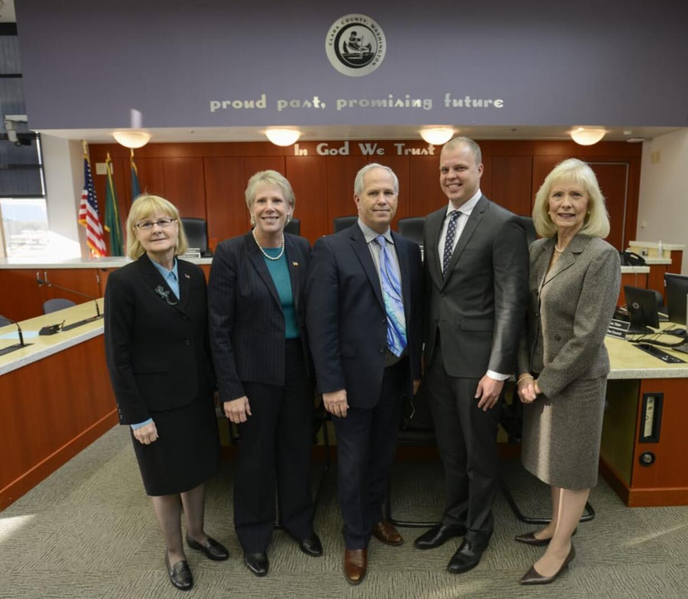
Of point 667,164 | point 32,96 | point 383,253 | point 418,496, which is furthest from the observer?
point 667,164

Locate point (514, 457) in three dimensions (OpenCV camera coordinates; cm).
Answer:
(107, 99, 282)

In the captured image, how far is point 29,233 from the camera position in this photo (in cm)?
795

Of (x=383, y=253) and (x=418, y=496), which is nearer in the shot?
(x=383, y=253)

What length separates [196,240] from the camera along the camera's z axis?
632cm

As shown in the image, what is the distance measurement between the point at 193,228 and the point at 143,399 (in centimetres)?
504

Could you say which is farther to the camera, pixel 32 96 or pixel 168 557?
pixel 32 96

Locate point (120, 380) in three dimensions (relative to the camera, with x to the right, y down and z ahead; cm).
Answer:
(-78, 28, 157)

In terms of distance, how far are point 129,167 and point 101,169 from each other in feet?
1.56

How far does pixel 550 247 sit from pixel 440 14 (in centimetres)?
479

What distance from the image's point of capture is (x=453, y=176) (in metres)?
1.68

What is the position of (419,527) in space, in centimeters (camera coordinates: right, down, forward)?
(36, 109, 215)

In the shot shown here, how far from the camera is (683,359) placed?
2262 mm

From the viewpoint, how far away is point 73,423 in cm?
299

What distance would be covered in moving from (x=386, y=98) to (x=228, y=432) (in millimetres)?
4494

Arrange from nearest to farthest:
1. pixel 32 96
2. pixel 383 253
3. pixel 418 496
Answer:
1. pixel 383 253
2. pixel 418 496
3. pixel 32 96

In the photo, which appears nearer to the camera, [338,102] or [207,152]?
[338,102]

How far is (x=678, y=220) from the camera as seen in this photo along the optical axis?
6785mm

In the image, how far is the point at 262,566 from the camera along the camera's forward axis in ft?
6.16

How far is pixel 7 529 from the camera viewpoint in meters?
2.22

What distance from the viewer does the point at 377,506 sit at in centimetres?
203

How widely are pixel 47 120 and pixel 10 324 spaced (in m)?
3.55

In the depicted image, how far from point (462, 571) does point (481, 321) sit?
41.7 inches
